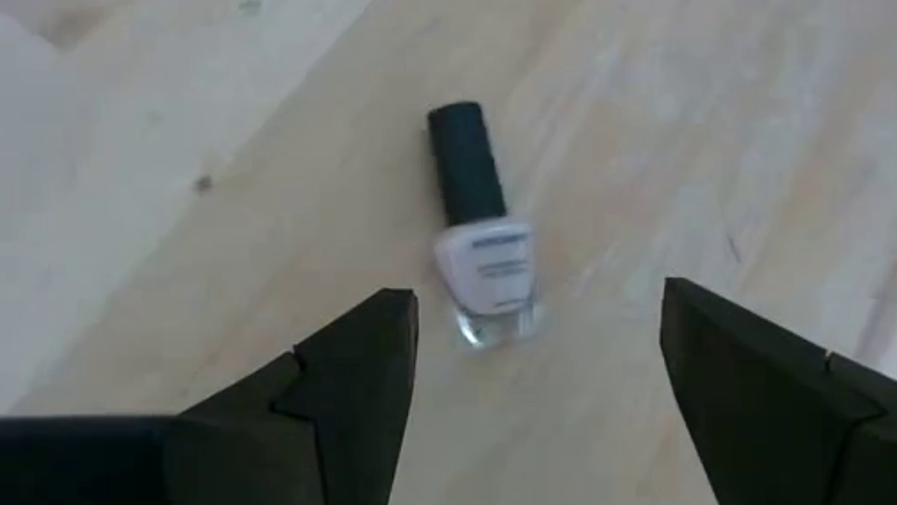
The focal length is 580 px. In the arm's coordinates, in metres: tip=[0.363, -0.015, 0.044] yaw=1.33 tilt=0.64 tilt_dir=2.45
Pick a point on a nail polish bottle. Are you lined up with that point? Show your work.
Nail polish bottle: at (478, 233)
Spot straight below the gripper: (471, 306)
Error right in the image ≈ 0.001 m
Error up in the image ≈ 0.019 m
Image right, in the arm's axes = (cos(yaw), sin(yaw)) = (cos(1.33), sin(1.33)) = (0.238, 0.971)
Image up, in the arm's axes = (-sin(yaw), cos(yaw)) = (-0.971, 0.238)
Move = error right × image right + error up × image up = 0.001 × (0.238, 0.971) + 0.019 × (-0.971, 0.238) = (-0.018, 0.005) m
New position = tip + move = (0.363, -0.015) + (-0.018, 0.005) = (0.345, -0.010) m
Length of the move = √((-0.018)² + 0.005²) = 0.019 m
Lined up (within 0.02 m)? 0.019 < 0.02, so yes
